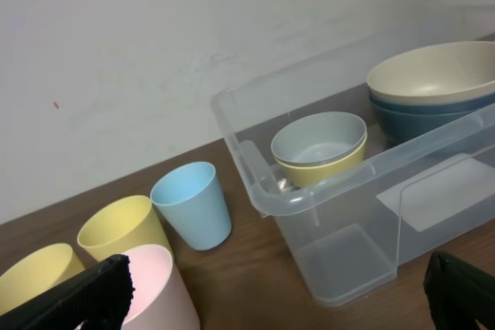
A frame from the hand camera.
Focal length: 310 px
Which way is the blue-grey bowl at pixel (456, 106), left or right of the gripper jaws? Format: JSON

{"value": "right"}

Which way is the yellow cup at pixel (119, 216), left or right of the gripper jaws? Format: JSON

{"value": "left"}

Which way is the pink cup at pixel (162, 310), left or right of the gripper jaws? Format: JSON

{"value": "left"}

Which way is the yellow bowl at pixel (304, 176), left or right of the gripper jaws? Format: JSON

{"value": "right"}

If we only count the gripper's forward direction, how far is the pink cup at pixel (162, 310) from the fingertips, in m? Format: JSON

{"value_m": 0.078}

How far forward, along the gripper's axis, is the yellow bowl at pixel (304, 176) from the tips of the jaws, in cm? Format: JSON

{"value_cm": 24.1}

